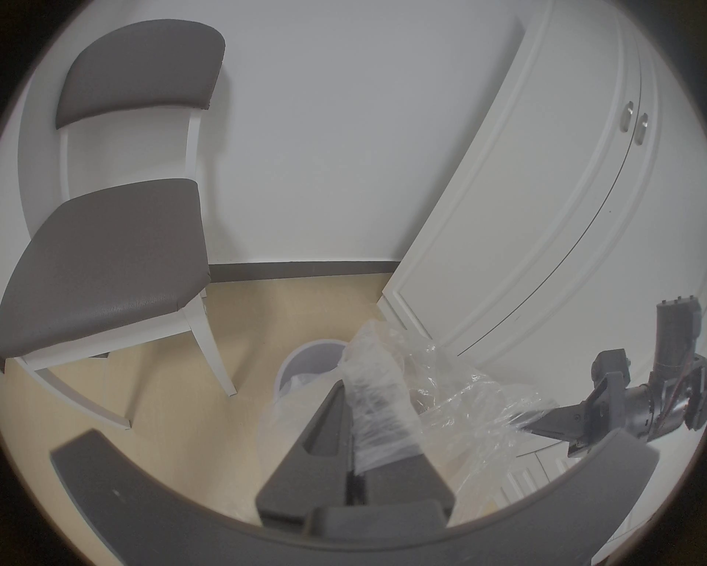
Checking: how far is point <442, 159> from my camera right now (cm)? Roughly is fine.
Roughly 69cm
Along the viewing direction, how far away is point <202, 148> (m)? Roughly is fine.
Roughly 0.34m
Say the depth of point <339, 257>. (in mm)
Roughly 892mm
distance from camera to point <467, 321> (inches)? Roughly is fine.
Roughly 21in
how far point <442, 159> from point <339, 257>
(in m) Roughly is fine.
Roughly 0.65m
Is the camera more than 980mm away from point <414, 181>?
Nope
